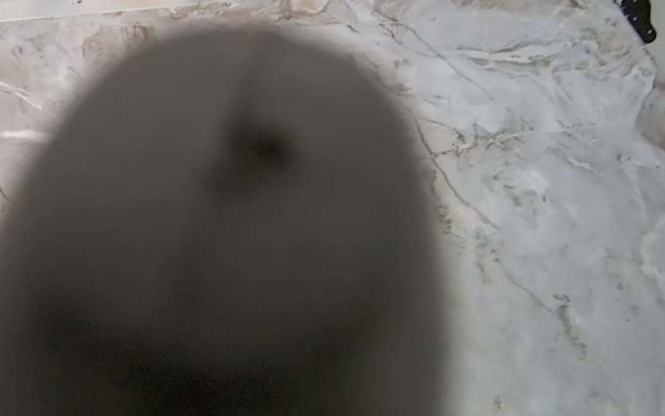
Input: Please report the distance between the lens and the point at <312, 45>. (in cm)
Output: About 40.4 cm.
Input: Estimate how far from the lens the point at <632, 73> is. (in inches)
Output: About 18.9 in.
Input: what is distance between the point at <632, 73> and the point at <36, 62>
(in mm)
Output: About 439 mm.
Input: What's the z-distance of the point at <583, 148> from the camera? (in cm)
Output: About 42.7 cm.
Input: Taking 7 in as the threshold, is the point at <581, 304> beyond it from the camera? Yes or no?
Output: Yes.
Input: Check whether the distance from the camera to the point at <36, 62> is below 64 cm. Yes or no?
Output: Yes.
